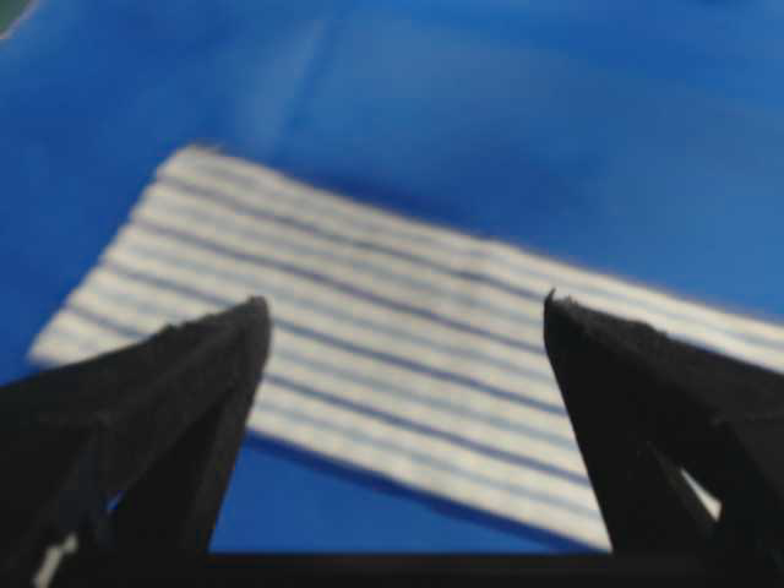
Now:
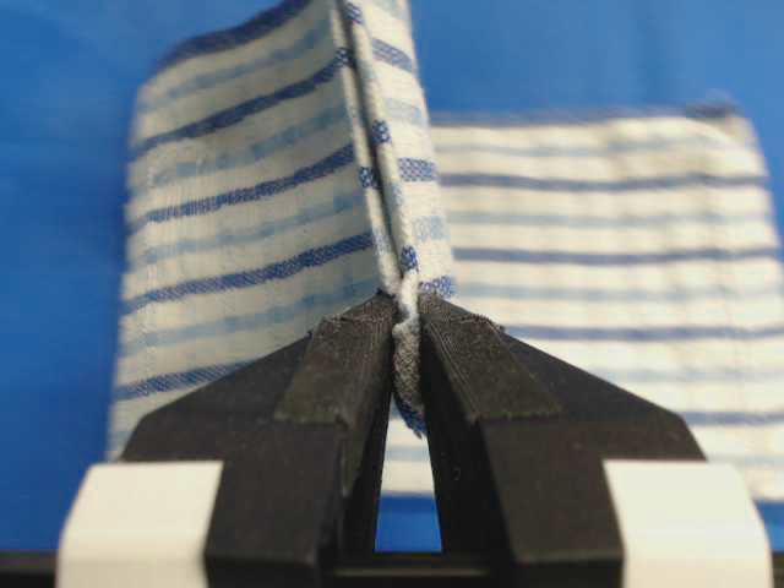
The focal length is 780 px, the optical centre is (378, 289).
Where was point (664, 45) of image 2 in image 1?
out of view
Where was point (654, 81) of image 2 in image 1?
out of view
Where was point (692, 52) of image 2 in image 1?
out of view
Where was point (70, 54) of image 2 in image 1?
[409, 196]
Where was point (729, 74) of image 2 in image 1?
out of view
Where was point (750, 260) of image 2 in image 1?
out of view
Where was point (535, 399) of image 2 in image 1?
on the gripper
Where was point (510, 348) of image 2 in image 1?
on the gripper
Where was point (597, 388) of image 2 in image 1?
on the gripper
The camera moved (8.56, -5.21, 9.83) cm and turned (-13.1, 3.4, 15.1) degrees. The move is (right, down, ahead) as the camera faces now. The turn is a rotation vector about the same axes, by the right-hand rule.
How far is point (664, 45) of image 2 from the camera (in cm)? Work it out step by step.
In image 1: out of view, so can't triangulate
Estimated depth ≈ 30.2 cm
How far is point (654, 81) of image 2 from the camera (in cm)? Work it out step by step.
In image 1: out of view, so can't triangulate
Estimated depth ≈ 29.5 cm
